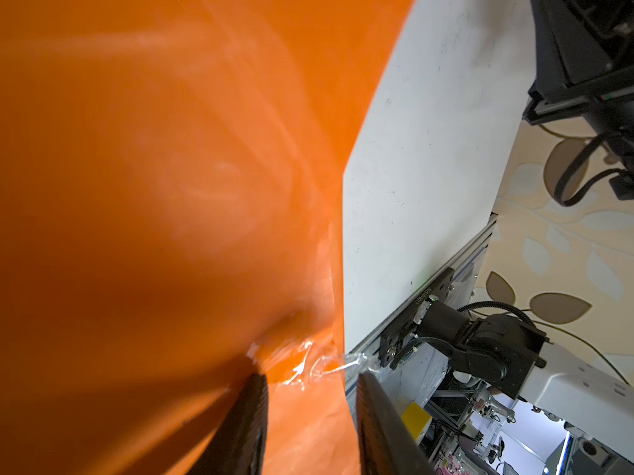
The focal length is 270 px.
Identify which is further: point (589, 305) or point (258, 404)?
point (589, 305)

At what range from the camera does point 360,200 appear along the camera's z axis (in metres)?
0.212

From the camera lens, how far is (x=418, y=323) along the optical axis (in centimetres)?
39.7

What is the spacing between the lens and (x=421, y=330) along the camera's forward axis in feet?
1.287

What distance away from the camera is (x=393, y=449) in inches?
2.45

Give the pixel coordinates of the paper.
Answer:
(119, 185)

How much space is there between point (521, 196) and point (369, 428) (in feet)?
2.013

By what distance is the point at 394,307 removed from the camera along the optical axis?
0.357 meters

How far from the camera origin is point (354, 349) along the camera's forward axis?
31.9 centimetres

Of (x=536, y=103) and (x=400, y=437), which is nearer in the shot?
(x=400, y=437)

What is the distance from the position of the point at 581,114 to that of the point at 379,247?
0.594 ft

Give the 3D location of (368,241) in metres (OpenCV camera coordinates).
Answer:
(0.047, 0.003, 0.244)

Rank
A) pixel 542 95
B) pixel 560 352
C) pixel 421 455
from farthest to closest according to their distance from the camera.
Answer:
pixel 560 352 > pixel 542 95 > pixel 421 455

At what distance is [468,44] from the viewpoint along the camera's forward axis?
239 millimetres

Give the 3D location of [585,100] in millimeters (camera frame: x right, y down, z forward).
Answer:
(197, -94, 197)

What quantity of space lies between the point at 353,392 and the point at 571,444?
22.7cm

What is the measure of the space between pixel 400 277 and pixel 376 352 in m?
0.107

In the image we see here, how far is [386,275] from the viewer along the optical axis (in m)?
0.299
